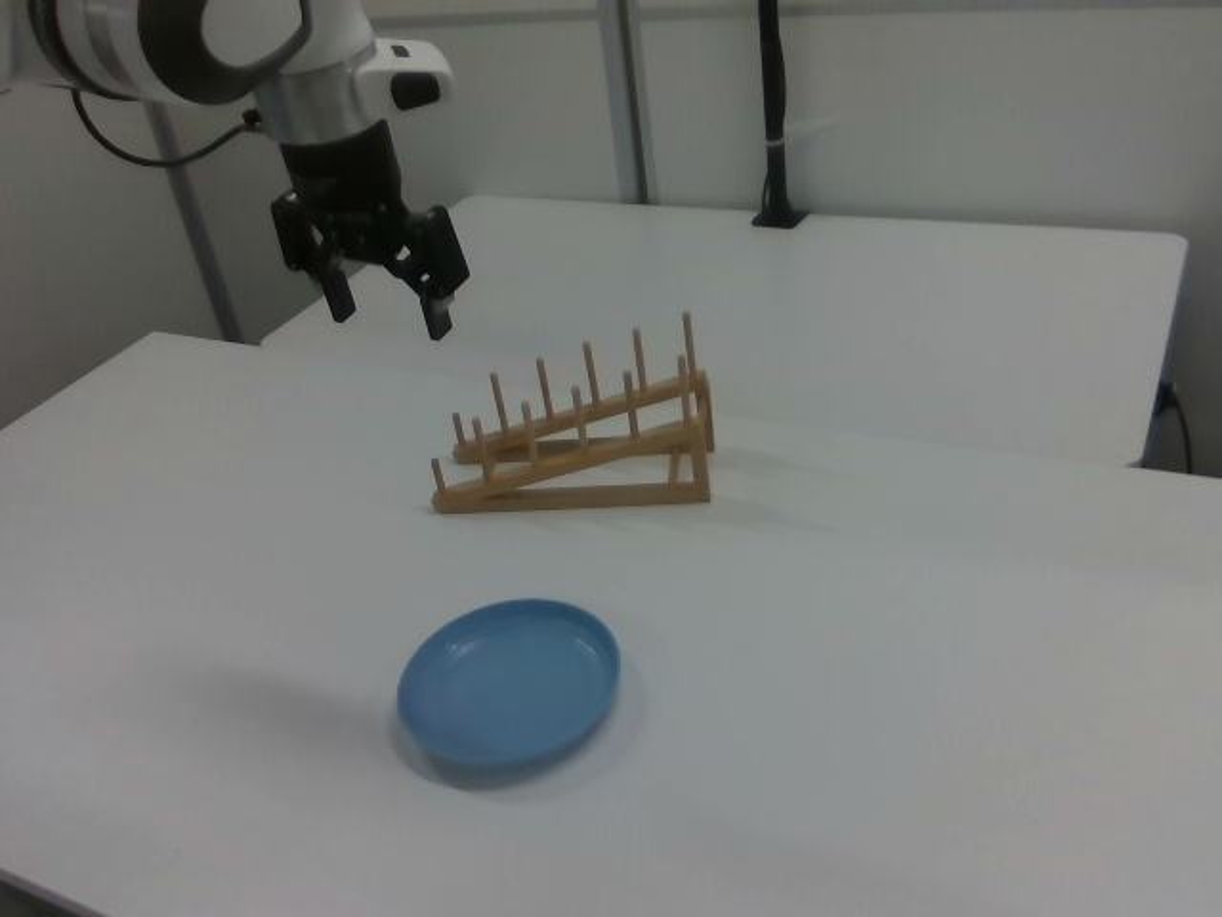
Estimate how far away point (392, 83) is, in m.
0.761
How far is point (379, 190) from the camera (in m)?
0.800
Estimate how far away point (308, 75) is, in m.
0.732
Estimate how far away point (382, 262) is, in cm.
83.6
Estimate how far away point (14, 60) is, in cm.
67.8
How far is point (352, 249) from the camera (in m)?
0.850
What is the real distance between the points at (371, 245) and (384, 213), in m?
0.027
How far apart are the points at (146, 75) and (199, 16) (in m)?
0.048
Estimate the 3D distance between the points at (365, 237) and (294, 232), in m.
0.078
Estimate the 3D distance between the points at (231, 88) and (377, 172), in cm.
13.9
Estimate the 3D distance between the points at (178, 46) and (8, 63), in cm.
12.0
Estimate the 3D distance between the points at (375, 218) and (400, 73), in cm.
10.6
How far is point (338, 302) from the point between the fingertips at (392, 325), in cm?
4.7
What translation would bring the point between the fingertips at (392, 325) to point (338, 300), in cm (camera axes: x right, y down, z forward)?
-4.3, -2.0, 0.4
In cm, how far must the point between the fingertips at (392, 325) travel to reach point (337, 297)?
4.9
